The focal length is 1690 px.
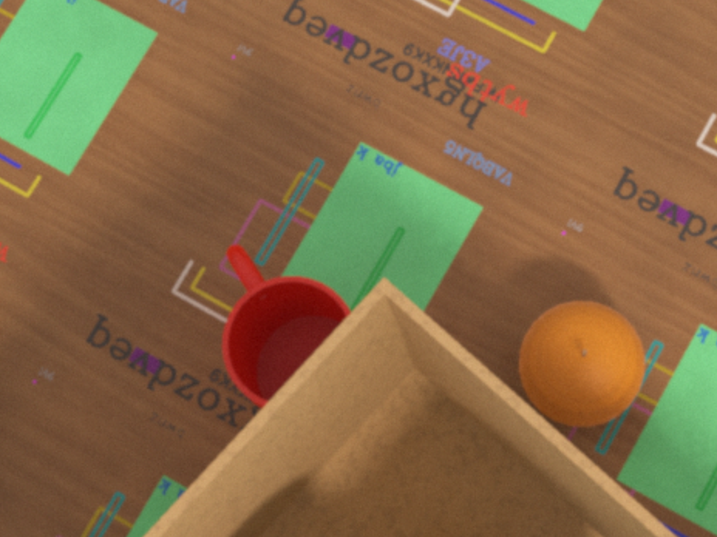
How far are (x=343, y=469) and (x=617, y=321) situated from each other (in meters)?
0.18

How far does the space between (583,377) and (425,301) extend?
0.391ft

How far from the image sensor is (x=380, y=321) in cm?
78.5

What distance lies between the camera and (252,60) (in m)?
1.01

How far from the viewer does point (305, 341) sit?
0.97 meters

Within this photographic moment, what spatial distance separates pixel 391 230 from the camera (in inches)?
38.55

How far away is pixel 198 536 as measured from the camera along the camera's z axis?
0.80 m

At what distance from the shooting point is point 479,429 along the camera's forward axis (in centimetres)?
94.7

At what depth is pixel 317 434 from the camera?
0.86 meters

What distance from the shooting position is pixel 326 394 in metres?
0.81

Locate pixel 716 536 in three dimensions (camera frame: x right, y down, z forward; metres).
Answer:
(0.197, 0.148, 0.926)

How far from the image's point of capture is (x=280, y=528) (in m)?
0.95

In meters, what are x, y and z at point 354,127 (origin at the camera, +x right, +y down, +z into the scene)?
(-0.002, -0.083, 0.994)

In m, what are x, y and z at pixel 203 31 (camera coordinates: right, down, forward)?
(-0.093, -0.142, 1.015)
